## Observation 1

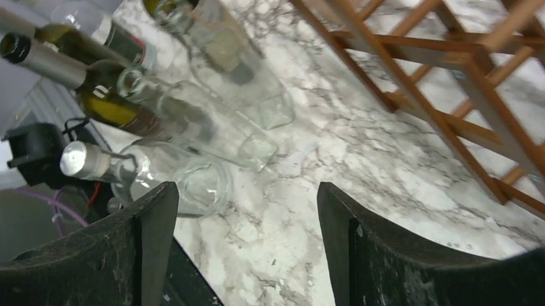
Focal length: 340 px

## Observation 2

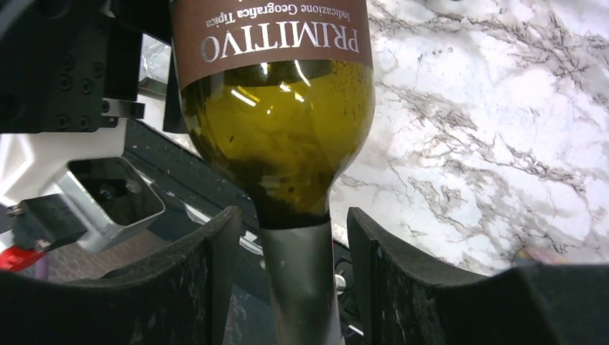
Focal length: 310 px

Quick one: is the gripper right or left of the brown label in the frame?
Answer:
right
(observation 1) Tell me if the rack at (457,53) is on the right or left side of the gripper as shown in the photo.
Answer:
right
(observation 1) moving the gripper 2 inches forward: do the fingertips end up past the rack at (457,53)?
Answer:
No
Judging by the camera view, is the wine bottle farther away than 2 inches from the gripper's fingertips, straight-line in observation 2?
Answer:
Yes
